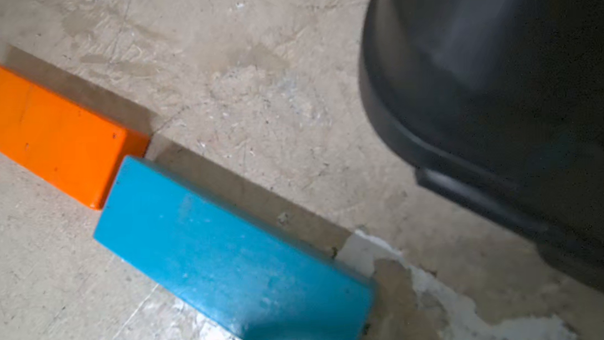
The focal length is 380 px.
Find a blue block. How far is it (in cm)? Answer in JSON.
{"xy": [257, 280], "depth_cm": 10.5}
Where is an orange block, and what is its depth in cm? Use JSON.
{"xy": [65, 141], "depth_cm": 13.7}
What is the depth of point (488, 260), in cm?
10.2
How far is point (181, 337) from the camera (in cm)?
12.8
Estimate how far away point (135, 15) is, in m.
0.15
